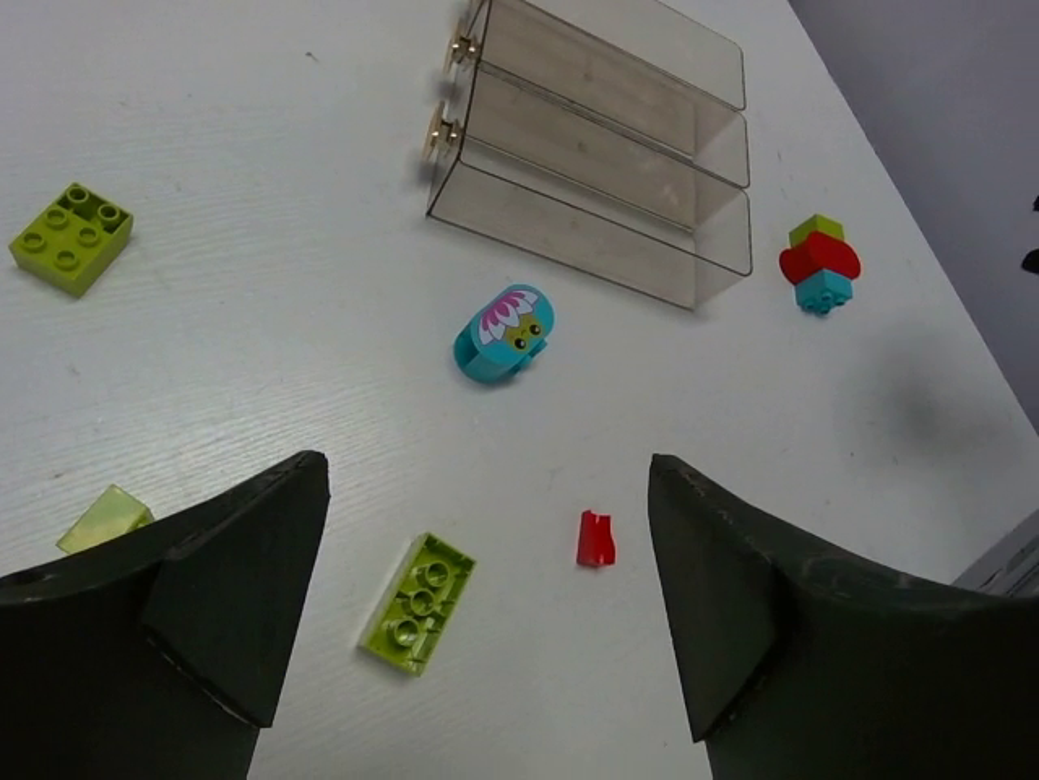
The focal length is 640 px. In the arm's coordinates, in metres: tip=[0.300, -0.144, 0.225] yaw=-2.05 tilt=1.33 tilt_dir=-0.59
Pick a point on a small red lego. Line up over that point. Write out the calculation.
Small red lego: at (596, 551)
Going straight down, the gripper lands at: (327, 581)
Gap right in the image: about 0.154 m
Gap up in the image: about 0.026 m
Image right, in the arm's axes = (cos(yaw), sin(yaw)) = (cos(-2.05), sin(-2.05)) = (-0.461, -0.887)
Image up, in the arm's axes = (-sin(yaw), cos(yaw)) = (0.887, -0.461)
Move = gap right * image right + gap up * image up = 0.154 * (-0.461, -0.887) + 0.026 * (0.887, -0.461) = (-0.048, -0.149) m
Goal = tip + move = (0.300, -0.144) + (-0.048, -0.149) = (0.252, -0.293) m
Distance to move = sqrt((-0.048)^2 + (-0.149)^2) = 0.157 m
Already lined up (within 0.02 m)? 0.157 >= 0.02, so no
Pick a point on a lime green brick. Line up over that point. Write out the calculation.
Lime green brick: at (81, 231)
Going straight down, the gripper lands at: (327, 581)
Gap right in the image: about -0.143 m
Gap up in the image: about 0.154 m
Image right, in the arm's axes = (cos(yaw), sin(yaw)) = (cos(-2.05), sin(-2.05)) = (-0.461, -0.887)
Image up, in the arm's axes = (-sin(yaw), cos(yaw)) = (0.887, -0.461)
Move = gap right * image right + gap up * image up = -0.143 * (-0.461, -0.887) + 0.154 * (0.887, -0.461) = (0.203, 0.056) m
Goal = tip + move = (0.300, -0.144) + (0.203, 0.056) = (0.503, -0.088) m
Distance to move = sqrt(0.203^2 + 0.056^2) = 0.211 m
Already lined up (within 0.02 m)? 0.211 >= 0.02, so no
